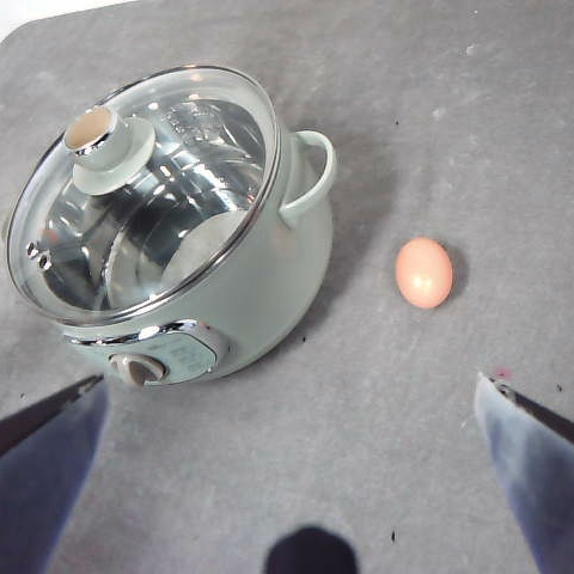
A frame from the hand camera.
Would you say the egg is less than 30 inches from the gripper's fingertips? Return a boolean. -> true
From the fingertips, how far forward (along the gripper axis) is the lid? -> approx. 15.0 inches
Where is the pot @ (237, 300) left-right relative to the gripper fingers, and how far? -> 1.8 inches to the left
Could you tell me how far to the left or right the lid is from the fingers? -> 5.7 inches to the left
